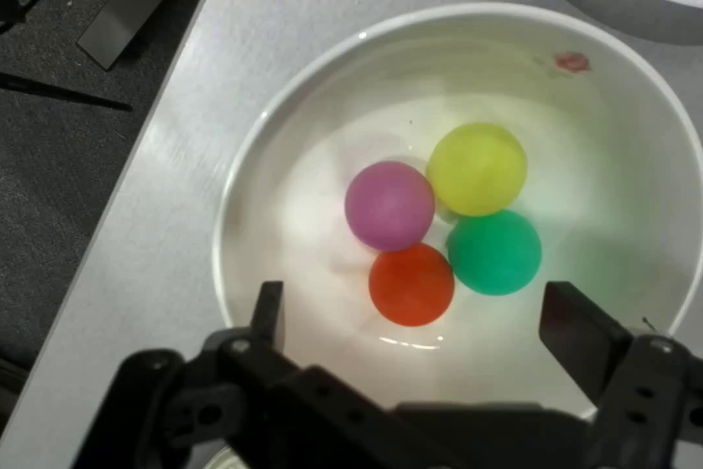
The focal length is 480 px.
Operator: How wide does the green ball seen at (494, 246) measure?
Robot: Roughly 4.0cm.
Operator: Distance, the pink ball seen at (390, 197) to the green ball seen at (494, 246)?
Robot: Roughly 5.2cm.
Operator: Looking at the picture, what's the actual width of the pink ball seen at (390, 197)?
Robot: Roughly 4.0cm.
